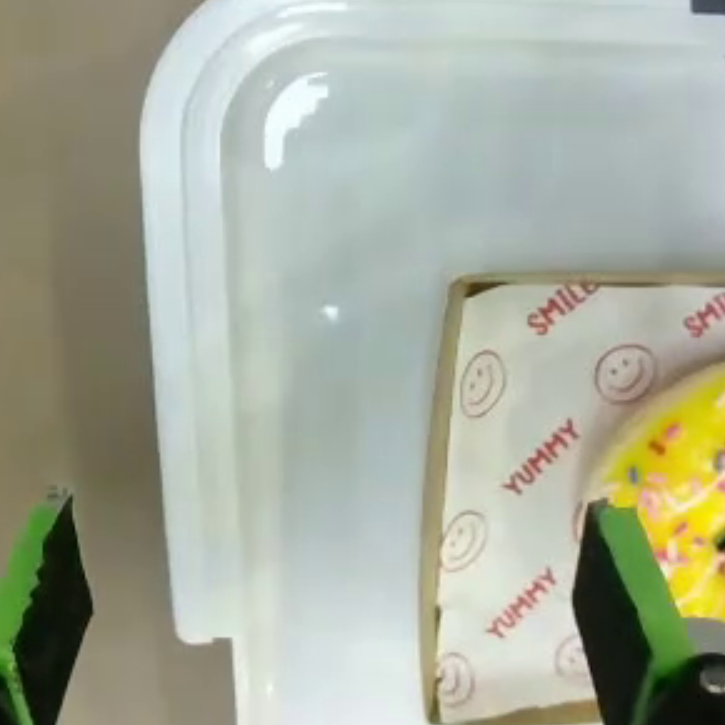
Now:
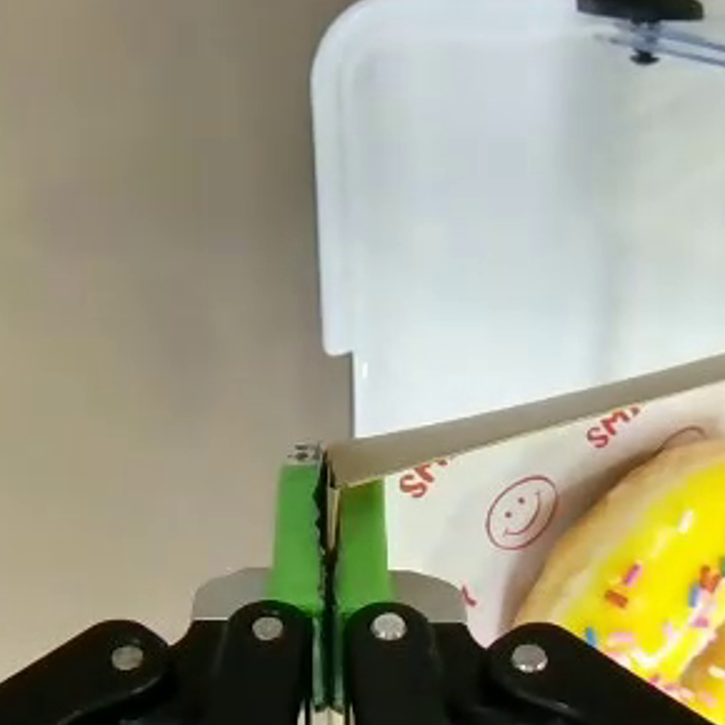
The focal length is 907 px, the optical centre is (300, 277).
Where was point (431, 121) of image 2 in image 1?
[396, 223]
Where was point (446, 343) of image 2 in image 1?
[414, 620]
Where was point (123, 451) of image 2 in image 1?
out of view
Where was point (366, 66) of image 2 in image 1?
[257, 109]
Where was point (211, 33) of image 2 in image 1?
out of view
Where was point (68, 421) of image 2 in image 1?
out of view
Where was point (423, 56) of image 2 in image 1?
[383, 94]
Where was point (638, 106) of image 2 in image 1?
out of view
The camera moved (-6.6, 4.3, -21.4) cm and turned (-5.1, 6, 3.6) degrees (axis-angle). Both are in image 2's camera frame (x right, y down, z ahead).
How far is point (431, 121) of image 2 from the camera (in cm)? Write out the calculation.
In image 1: (396, 223)
Lens distortion: small
Without the rotation = (396, 223) rotated by (5.1, -6, -3.6) degrees = (295, 139)
Disparity in x = 295 - 431 = -136 px
Pixels from centre = 295 - 300 = -5 px
Depth = (focal length * move right - pixels from centre * move ahead) / disparity = (907 * (-6.6) - (-5) * (-21.4)) / (-136) = (-5986.2 - 107) / (-136) = -6093.2 / (-136) = 44.8 cm
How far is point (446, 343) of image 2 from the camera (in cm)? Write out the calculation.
In image 1: (414, 620)
Lens distortion: too large to triangulate
Depth by eye ~ 48.4 cm
